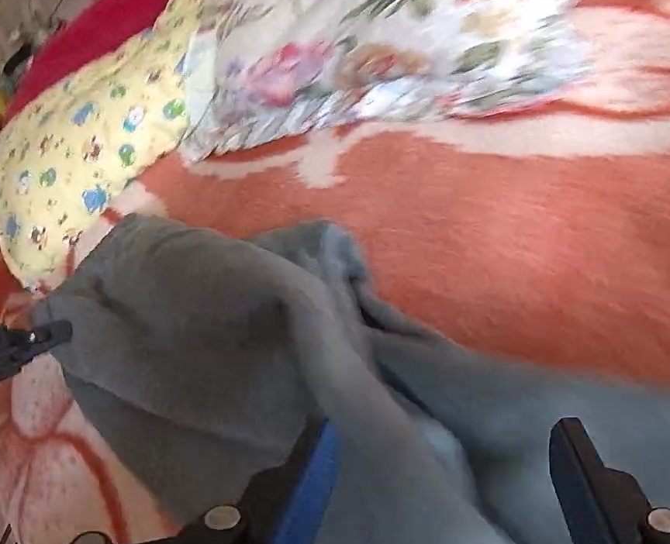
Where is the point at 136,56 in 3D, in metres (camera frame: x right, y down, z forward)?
(-0.311, -0.317, 0.617)

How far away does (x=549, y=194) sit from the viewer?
0.278m

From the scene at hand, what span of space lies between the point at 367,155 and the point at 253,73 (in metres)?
0.225

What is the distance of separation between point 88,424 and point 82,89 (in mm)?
523

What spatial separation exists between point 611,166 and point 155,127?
52.5cm

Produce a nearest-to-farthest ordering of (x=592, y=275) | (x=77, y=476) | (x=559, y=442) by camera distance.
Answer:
(x=559, y=442) < (x=592, y=275) < (x=77, y=476)

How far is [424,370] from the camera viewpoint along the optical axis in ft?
0.639

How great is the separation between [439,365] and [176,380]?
0.173 m

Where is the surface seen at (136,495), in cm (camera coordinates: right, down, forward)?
(-13.7, 13.8, 26.7)

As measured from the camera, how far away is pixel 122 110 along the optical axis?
560 mm

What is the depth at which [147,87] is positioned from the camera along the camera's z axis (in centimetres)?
56.9

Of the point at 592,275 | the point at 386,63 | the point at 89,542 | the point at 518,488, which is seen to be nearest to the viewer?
the point at 89,542

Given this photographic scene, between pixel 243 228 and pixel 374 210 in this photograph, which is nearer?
pixel 374 210

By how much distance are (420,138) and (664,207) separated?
0.201 metres

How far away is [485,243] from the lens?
27.3 cm

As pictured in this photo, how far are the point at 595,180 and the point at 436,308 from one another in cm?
13.5

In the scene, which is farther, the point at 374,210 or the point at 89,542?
the point at 374,210

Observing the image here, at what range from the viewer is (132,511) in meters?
0.260

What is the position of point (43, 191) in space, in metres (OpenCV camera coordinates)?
(-0.403, -0.112, 0.554)

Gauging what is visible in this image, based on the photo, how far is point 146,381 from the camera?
301mm

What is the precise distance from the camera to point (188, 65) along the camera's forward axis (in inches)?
22.53

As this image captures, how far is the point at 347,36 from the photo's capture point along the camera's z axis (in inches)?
17.33

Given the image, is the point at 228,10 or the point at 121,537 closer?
the point at 121,537
